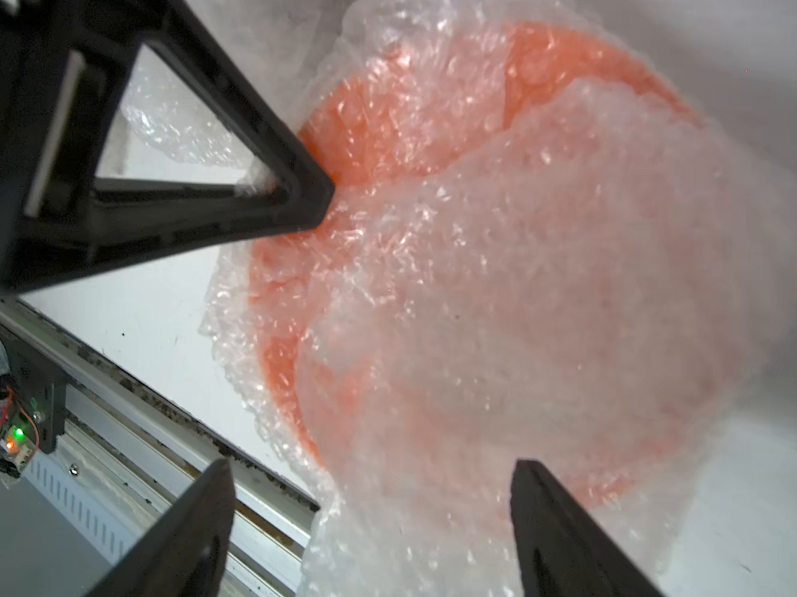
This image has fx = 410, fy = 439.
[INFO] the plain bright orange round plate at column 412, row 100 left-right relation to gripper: right
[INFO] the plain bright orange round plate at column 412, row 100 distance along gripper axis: 0.060 m
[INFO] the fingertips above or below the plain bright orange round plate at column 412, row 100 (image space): below
